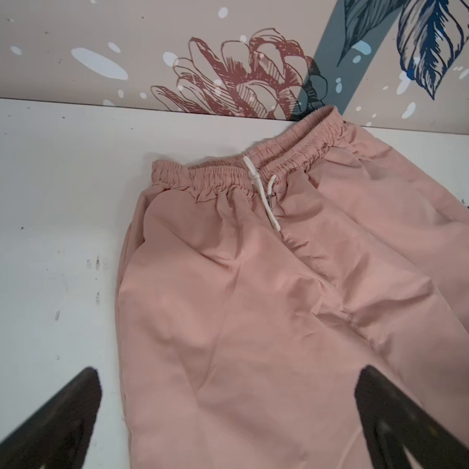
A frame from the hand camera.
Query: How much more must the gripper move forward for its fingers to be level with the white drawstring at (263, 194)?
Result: roughly 26.4 cm
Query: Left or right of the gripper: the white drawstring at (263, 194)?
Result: right
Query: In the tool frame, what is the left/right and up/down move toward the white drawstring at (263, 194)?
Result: 5.1 cm to the right; 3.0 cm down
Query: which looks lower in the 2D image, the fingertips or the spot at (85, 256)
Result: the fingertips
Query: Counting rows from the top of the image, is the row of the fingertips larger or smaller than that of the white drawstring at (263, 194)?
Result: larger
